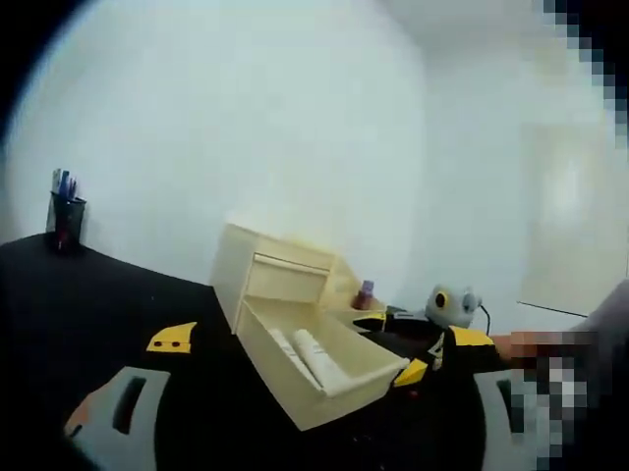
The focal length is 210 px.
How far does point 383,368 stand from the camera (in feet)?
0.518

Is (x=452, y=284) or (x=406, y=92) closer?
(x=452, y=284)

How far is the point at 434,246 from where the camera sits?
0.751 m

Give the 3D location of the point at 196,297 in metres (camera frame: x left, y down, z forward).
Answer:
(0.222, 0.113, 0.319)

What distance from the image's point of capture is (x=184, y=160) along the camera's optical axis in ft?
1.151

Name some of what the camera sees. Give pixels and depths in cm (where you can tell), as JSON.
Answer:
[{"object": "pen cup", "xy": [64, 211]}, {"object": "cream drawer", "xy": [329, 395], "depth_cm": 11.2}, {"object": "purple bottle", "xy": [364, 292], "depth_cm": 45.7}]

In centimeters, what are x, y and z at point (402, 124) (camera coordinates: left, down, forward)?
(-36.4, -48.5, 75.8)

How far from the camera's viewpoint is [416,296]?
762 millimetres

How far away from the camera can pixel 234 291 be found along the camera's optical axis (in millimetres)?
264

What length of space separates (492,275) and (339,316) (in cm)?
59.8

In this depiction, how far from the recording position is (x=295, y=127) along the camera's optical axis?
1.604 feet

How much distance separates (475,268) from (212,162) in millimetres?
869

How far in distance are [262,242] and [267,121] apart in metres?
0.347

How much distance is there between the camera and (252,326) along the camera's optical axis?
20.8 cm

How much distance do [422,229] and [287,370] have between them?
834 mm

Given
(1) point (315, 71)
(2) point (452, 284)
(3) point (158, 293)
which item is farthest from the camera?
(2) point (452, 284)

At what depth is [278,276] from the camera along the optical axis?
28.3 cm

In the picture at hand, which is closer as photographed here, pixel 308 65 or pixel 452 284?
pixel 308 65
